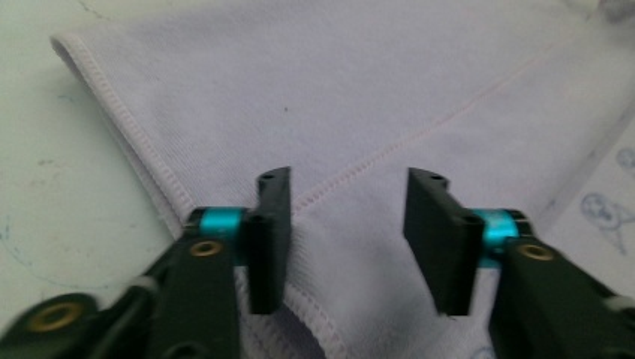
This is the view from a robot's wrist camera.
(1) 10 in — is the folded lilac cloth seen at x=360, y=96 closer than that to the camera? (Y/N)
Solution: Y
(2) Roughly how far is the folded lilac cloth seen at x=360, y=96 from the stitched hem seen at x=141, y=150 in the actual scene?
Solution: About 4.2 in.
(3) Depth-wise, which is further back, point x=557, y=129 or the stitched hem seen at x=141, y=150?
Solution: I'd go with point x=557, y=129.
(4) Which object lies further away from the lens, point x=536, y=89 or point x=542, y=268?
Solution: Point x=536, y=89 is the more distant one.
